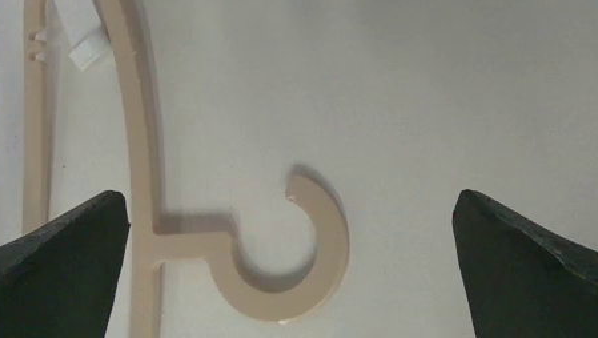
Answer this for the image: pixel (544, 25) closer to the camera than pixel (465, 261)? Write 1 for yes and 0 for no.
0

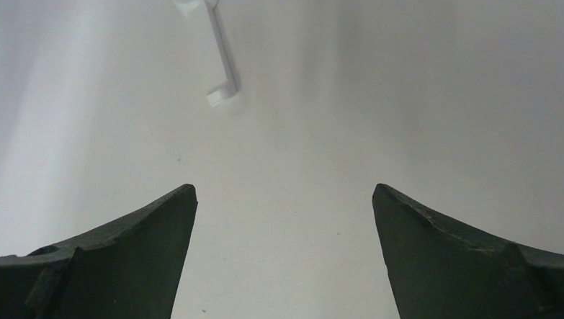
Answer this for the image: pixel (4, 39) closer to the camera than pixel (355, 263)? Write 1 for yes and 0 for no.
0

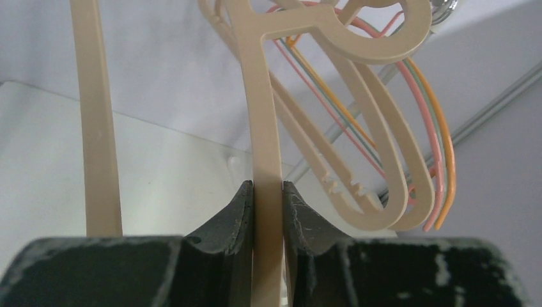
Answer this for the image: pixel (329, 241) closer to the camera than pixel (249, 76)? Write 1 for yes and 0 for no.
1

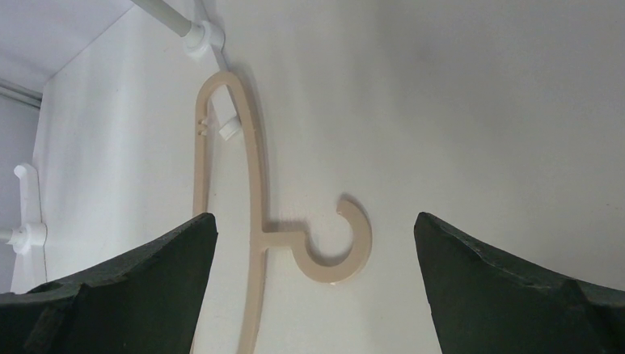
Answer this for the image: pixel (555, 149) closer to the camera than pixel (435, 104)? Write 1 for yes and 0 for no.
1

